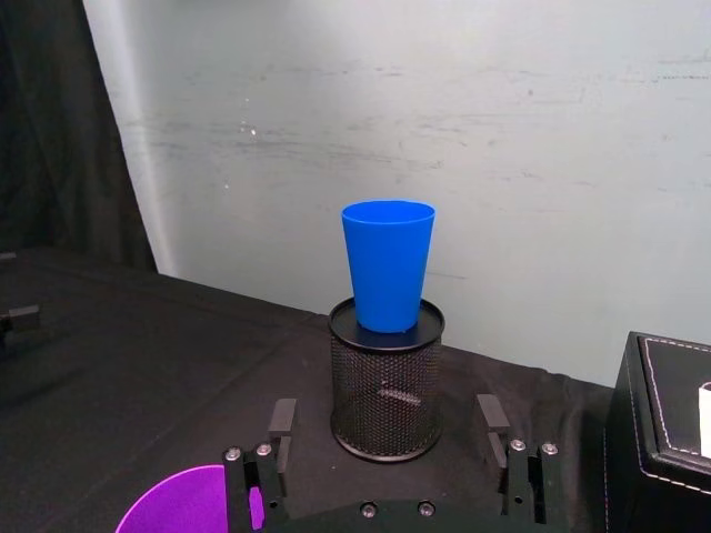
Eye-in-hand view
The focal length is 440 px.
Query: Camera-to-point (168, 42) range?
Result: 860 millimeters
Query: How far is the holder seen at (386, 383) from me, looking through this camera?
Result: 289 millimeters
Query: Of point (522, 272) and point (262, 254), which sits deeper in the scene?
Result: point (262, 254)
